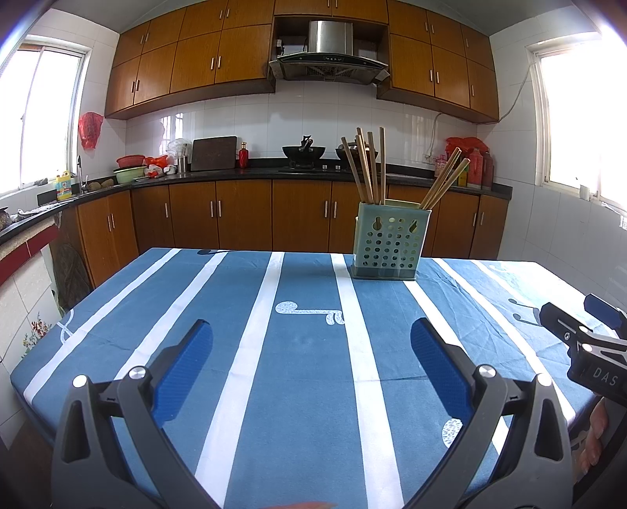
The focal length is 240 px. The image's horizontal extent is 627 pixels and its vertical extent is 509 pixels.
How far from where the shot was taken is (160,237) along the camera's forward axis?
5.101 feet

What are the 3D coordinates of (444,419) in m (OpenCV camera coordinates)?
(0.127, 0.158, 0.166)

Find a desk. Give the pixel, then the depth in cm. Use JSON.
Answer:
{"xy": [297, 353], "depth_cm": 26.1}

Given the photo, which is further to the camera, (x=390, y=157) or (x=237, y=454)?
(x=390, y=157)

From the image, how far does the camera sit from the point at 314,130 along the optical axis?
183.8 cm

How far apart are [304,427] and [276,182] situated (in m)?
1.431

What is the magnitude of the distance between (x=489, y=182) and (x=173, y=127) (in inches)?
115.96

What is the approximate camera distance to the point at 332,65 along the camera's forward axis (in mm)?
1308

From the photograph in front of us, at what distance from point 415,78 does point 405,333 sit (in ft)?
6.279

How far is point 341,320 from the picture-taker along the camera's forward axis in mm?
326

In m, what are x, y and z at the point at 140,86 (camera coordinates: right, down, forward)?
(-1.463, -1.441, 1.252)

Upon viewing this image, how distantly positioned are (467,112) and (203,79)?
2.189 meters

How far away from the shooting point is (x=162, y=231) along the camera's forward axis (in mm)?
1537

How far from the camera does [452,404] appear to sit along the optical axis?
0.065 m

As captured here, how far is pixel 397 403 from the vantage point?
0.193m

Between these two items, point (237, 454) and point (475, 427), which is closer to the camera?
point (475, 427)

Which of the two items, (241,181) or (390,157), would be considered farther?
(390,157)

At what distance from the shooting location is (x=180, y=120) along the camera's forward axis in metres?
1.735
